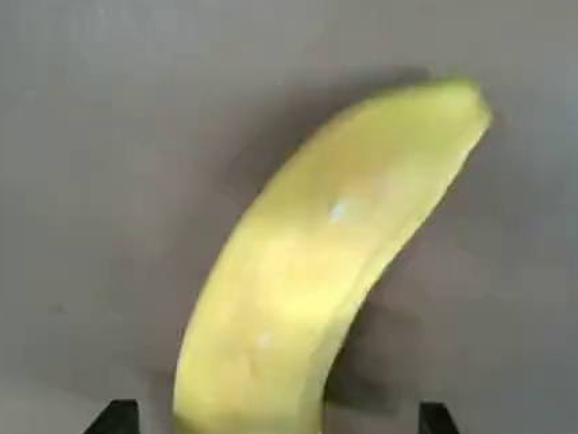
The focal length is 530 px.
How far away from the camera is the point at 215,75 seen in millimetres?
137

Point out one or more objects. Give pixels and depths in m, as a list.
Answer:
- banana (308, 319): 0.124 m

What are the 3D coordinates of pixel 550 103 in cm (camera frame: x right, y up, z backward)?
(6.6, 2.9, -13.1)

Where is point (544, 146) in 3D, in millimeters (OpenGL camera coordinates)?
(66, 18, -134)

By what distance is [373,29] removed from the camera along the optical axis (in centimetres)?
13.1

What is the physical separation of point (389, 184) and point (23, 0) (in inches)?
4.07

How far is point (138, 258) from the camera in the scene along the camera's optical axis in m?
0.152

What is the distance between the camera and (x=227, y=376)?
0.422 ft

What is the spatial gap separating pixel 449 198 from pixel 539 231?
0.027m

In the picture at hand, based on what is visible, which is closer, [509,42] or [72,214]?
[509,42]

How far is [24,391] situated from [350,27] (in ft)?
0.485

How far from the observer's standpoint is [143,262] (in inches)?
6.00

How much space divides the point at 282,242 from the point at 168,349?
0.205 feet

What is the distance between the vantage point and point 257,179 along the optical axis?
14.3 cm

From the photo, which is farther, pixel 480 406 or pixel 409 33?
pixel 480 406

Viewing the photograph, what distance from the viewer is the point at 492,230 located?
140mm

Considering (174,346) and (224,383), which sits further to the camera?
(174,346)

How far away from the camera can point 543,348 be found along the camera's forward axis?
0.484 feet
